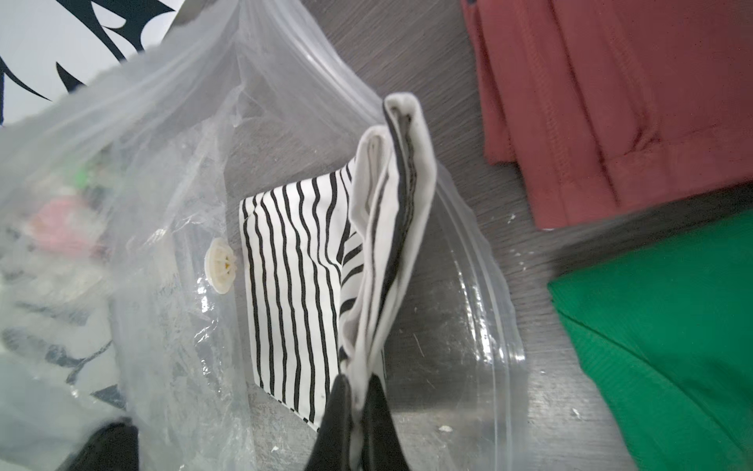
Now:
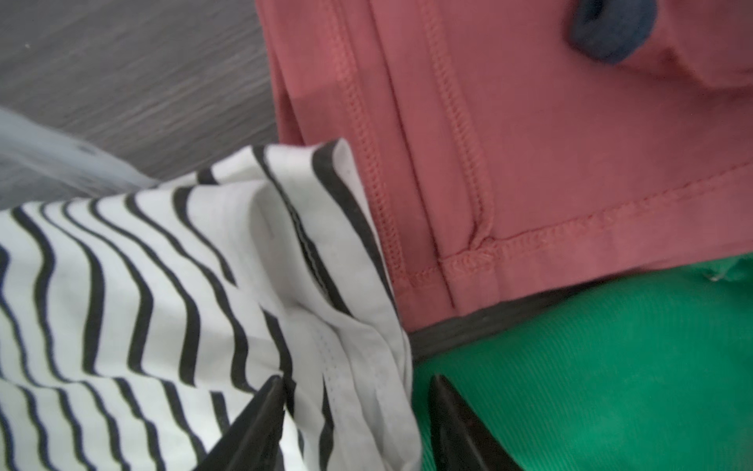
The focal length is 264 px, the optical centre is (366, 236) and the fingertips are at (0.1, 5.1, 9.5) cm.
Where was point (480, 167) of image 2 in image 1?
[644, 86]
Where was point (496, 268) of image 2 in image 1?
[663, 164]
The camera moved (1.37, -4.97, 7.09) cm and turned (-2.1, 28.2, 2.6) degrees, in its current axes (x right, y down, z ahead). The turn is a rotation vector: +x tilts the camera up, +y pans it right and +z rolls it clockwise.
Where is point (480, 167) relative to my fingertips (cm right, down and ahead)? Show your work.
In image 1: (644, 86)
Lens distortion: small, but non-square pixels can throw off triangulation
Estimated depth ~ 8.5 cm
Right of the camera = (x - centre x) * depth / focal length = (480 - 366) * 8.5 / 264 = 3.7 cm
Down from the camera = (y - centre y) * depth / focal length = (167 - 236) * 8.5 / 264 = -2.2 cm
From the fingertips = (right, down, depth) - fingertips = (3.7, -2.2, 8.5) - (0.1, 5.1, 9.5) = (3.6, -7.3, -1.0) cm
Would the fingertips close on that exact spot? no
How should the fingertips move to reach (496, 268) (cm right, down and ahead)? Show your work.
In image 1: (663, 164)
Lens distortion: small, but non-square pixels can throw off triangulation
Estimated depth ~ 9.2 cm
Right of the camera = (x - centre x) * depth / focal length = (496 - 366) * 9.2 / 264 = 4.5 cm
Down from the camera = (y - centre y) * depth / focal length = (268 - 236) * 9.2 / 264 = 1.1 cm
From the fingertips = (right, down, depth) - fingertips = (4.5, 1.1, 9.2) - (0.1, 5.1, 9.5) = (4.4, -4.0, -0.3) cm
Would the fingertips close on that exact spot? no
